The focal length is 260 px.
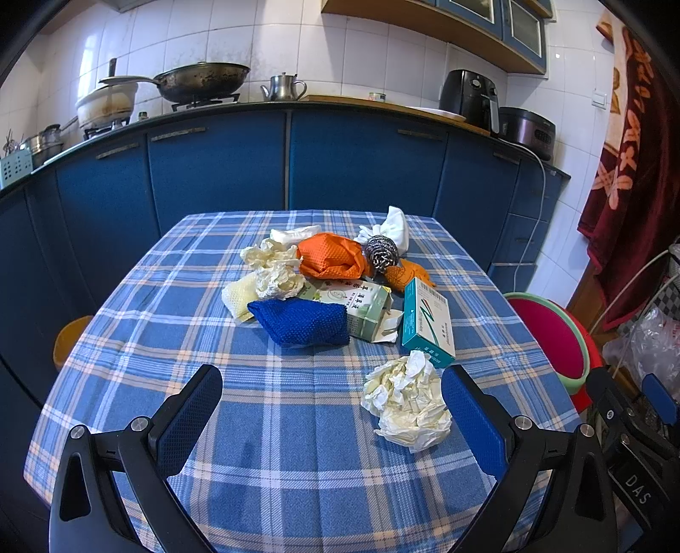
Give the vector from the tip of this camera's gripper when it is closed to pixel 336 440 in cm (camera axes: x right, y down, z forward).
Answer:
(0.2, 7.0, 3.2)

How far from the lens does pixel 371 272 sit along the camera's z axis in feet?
1.041

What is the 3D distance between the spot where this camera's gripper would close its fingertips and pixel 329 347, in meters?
0.104

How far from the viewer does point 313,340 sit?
212 millimetres

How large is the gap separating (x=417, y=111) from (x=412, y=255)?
1.564 ft

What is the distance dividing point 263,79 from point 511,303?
1167 millimetres

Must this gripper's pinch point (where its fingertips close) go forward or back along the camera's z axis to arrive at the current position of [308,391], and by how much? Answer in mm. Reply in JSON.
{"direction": "forward", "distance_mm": 65}

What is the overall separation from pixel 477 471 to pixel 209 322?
0.906ft

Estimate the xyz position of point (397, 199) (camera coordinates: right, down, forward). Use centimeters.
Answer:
(18.6, -27.0, 72.8)

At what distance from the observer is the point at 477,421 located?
0.239 ft

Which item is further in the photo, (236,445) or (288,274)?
(288,274)

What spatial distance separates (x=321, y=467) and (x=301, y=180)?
2.110ft

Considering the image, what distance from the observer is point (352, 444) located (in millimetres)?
161

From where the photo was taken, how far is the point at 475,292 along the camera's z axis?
1.053ft

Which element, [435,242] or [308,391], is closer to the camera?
[308,391]

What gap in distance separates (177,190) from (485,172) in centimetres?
95.3

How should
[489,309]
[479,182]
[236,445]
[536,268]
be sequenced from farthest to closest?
[536,268], [479,182], [489,309], [236,445]

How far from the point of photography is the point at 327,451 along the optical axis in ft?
0.508

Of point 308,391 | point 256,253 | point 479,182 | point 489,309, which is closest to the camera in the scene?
point 308,391

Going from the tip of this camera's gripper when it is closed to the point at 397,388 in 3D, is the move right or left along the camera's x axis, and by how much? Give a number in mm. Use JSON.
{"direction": "right", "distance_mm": 40}

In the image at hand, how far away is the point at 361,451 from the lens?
15.6cm

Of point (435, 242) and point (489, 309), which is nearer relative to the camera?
point (489, 309)

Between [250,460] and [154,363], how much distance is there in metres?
0.130

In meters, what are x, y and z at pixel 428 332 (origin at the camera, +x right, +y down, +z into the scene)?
(0.081, 0.035, 0.212)

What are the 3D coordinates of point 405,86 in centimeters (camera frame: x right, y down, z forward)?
(33.0, -94.6, 91.5)

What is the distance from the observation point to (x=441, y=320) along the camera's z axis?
238 mm

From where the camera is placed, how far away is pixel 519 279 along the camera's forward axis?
1095 millimetres
